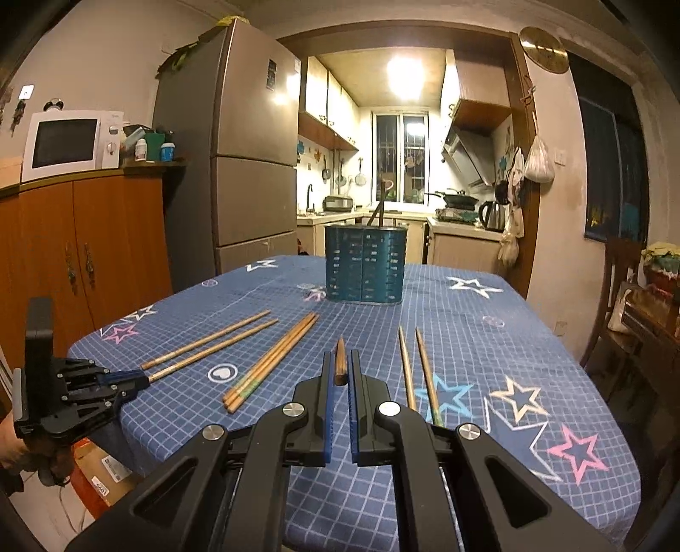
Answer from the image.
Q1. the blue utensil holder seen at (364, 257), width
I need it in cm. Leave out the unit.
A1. 14.2

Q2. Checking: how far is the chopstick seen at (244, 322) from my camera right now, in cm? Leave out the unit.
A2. 38.9

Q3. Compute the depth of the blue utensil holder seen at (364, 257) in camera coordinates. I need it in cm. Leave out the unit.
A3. 45.5

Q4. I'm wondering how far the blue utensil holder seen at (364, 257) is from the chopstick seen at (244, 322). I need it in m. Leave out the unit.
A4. 0.230

